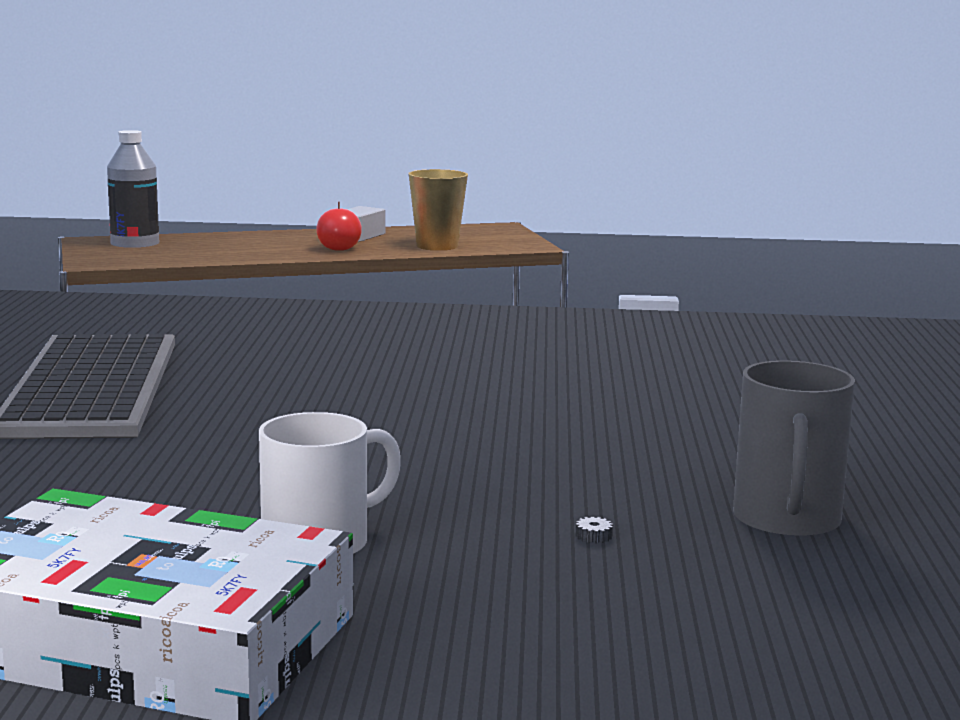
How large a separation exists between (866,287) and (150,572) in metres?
4.128

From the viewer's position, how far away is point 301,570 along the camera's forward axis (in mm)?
900

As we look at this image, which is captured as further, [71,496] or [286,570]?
[71,496]

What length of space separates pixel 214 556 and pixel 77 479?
0.332 meters

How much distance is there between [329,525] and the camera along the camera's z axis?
1054 millimetres

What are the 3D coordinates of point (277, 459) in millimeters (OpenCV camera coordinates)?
(-143, 71, 1044)

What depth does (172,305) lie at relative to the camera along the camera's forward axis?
5.790 ft

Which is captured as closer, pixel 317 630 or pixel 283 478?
pixel 317 630

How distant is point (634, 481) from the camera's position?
122.6 cm

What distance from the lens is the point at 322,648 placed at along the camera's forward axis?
3.052 feet

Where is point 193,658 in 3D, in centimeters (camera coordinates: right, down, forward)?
(-16.2, 16.9, 83.5)

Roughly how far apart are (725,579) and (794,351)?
0.628m

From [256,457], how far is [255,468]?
0.027 metres

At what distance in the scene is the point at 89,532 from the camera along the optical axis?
3.118ft

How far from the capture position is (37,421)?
51.20 inches

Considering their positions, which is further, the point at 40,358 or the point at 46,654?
the point at 40,358

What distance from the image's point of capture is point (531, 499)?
1183 millimetres
